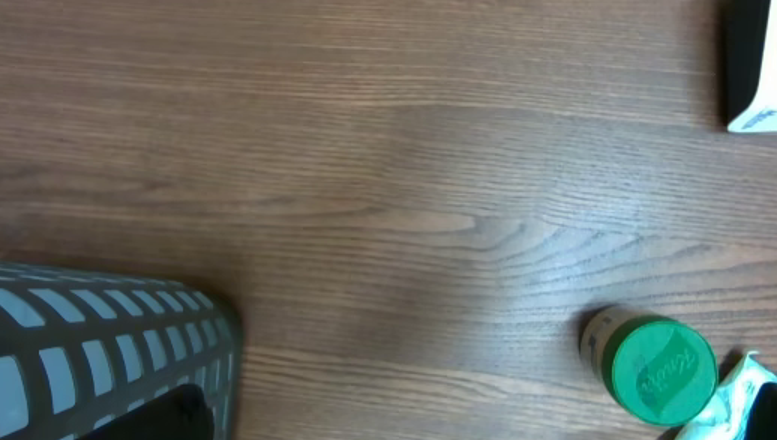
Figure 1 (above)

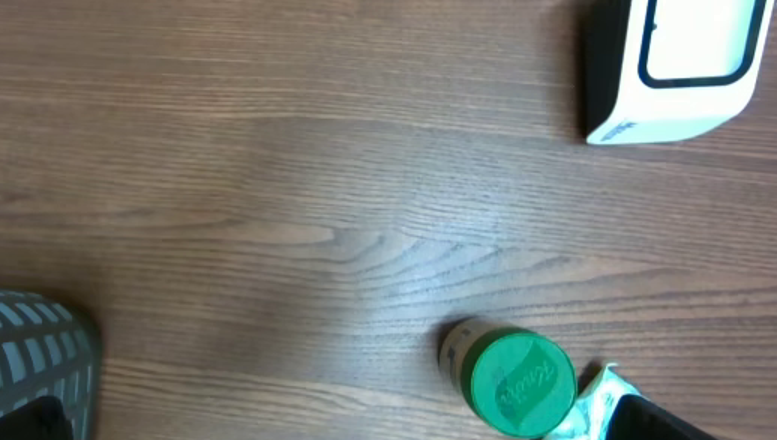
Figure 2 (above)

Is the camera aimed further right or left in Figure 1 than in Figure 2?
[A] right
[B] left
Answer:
B
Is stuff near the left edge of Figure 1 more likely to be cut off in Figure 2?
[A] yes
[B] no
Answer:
A
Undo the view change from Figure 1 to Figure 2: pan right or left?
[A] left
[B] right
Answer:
A
